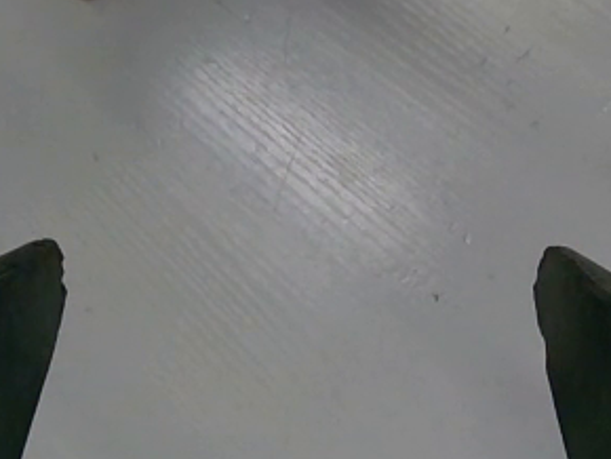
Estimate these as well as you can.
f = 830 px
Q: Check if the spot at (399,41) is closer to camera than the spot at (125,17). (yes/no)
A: Yes
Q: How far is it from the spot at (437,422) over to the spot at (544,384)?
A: Approximately 42mm.
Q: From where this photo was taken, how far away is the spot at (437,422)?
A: It's 300mm away.
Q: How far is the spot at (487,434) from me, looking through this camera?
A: Roughly 292mm.
